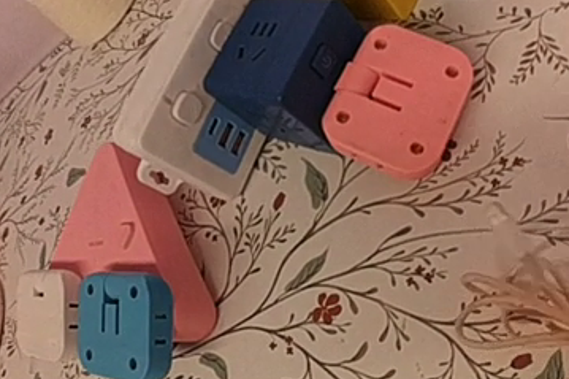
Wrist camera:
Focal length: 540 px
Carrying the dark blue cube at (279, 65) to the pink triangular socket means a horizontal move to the left in the frame.
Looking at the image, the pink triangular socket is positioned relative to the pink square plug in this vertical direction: down.
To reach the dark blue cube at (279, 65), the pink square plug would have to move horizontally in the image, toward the left.
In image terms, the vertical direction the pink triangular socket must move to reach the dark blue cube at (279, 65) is up.
